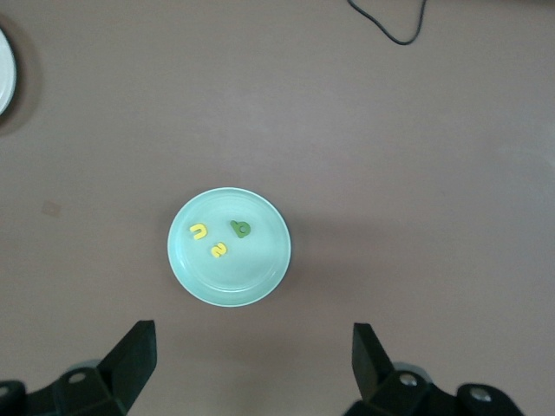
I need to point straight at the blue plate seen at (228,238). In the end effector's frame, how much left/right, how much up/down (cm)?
left by 7.1 cm, then down by 3.5 cm
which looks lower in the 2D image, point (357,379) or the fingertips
point (357,379)
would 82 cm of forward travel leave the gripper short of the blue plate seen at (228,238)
no
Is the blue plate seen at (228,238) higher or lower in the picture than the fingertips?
higher
